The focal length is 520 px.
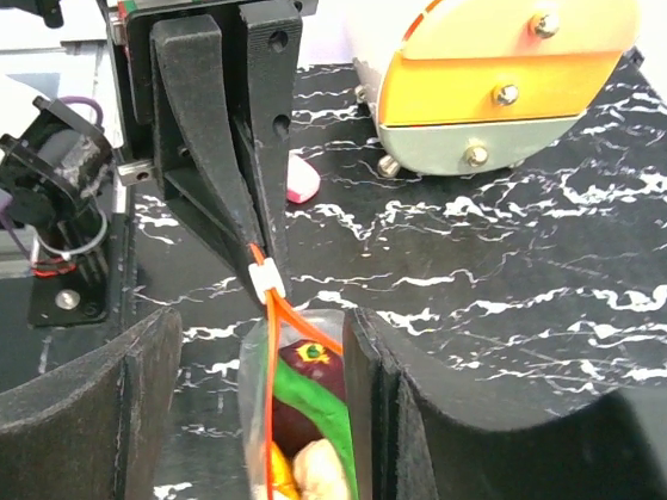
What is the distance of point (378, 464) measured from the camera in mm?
95

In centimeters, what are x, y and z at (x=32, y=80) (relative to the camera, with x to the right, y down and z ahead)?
(-37.3, -21.1, 61.2)

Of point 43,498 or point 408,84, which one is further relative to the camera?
point 408,84

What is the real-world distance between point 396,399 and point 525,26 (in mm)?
425

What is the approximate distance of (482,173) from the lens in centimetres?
61.7

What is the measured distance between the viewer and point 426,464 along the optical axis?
6.7 cm

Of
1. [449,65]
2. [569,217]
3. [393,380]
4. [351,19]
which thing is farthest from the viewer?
[569,217]

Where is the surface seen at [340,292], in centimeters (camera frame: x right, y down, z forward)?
(0.6, 4.2, 50.2)

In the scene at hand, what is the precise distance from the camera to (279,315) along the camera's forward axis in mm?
213

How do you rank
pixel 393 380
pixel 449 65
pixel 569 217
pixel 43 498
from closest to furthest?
pixel 43 498 → pixel 393 380 → pixel 449 65 → pixel 569 217

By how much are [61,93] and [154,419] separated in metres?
0.619

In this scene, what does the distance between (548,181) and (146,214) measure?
1.497 ft

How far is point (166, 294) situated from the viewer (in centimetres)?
47.4

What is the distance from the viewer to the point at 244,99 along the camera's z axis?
0.193 m

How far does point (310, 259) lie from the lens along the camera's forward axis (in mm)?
519

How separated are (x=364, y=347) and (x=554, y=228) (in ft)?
1.741

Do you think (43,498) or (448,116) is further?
(448,116)

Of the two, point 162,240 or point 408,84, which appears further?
point 162,240

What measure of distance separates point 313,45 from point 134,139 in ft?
1.811

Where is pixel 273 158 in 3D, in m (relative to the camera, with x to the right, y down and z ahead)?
(-0.024, -0.036, 0.205)

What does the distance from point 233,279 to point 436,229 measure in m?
0.222

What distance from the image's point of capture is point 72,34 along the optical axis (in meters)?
0.642

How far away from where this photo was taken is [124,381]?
9.0 centimetres
